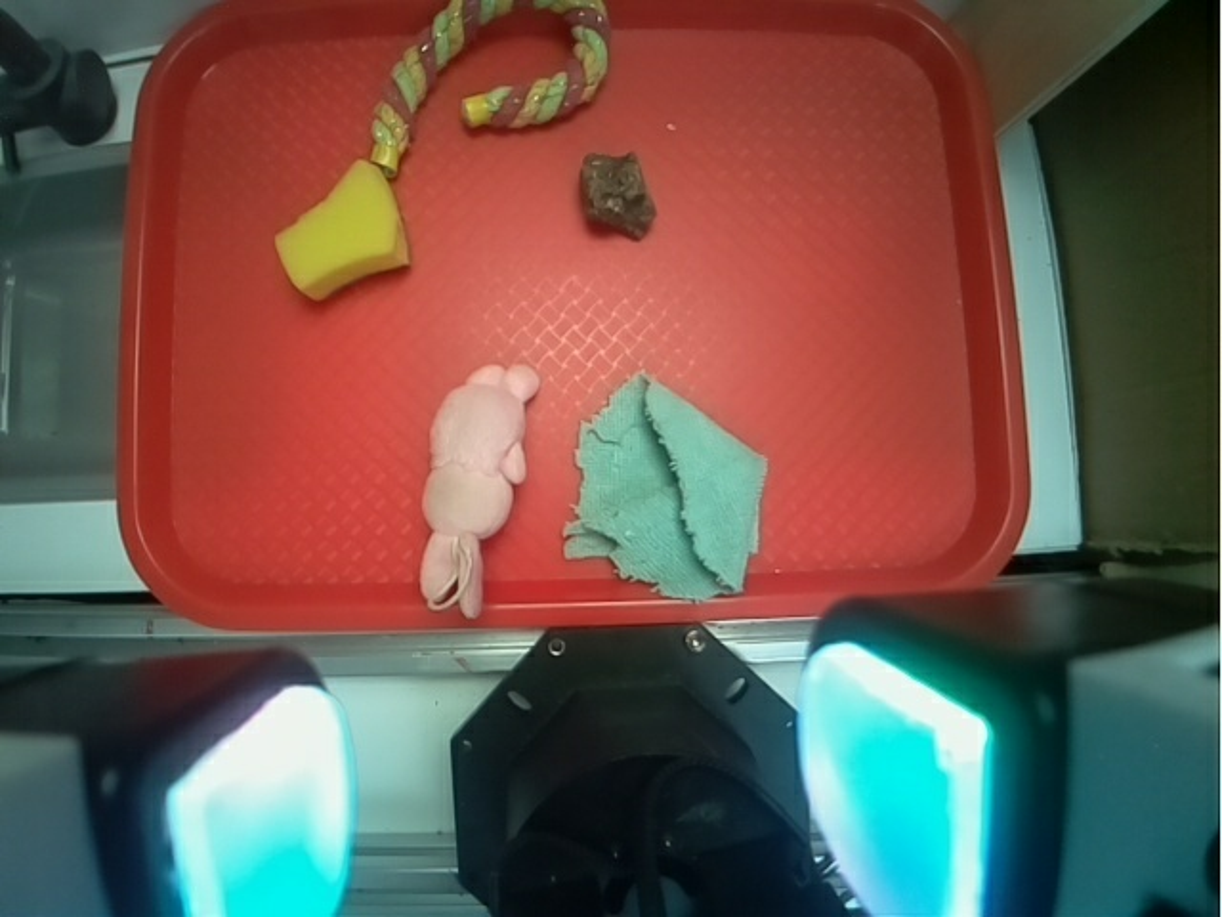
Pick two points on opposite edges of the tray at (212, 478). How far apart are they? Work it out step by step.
Actual span ≈ 41.2 cm
Edges: (123, 315), (1012, 315)
Span in the image = 1012 − 123 = 889 px
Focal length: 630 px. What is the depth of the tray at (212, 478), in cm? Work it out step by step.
Distance = focal length × actual span ÷ span in the image = 630 × 41.2 ÷ 889 = 29.2 cm
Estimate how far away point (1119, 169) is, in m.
0.27
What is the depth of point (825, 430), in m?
0.29
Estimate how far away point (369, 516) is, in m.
0.28
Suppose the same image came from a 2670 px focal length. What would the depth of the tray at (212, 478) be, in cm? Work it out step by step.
Distance = focal length × actual span ÷ span in the image = 2670 × 41.2 ÷ 889 = 123.7 cm
